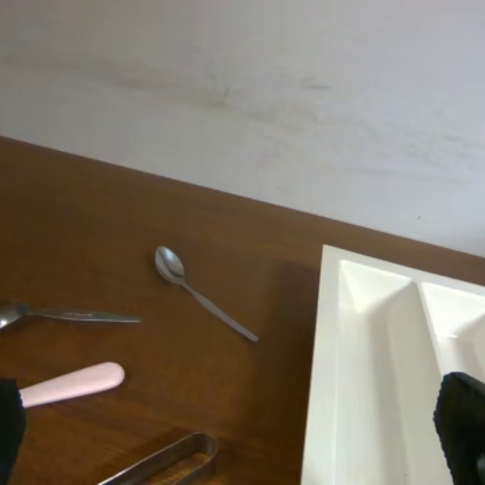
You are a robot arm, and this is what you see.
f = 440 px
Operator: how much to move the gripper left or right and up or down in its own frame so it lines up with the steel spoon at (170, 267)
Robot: Shift 2.5 in left and 5.6 in down.
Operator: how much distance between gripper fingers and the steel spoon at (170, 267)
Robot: Close to 13.7 in.
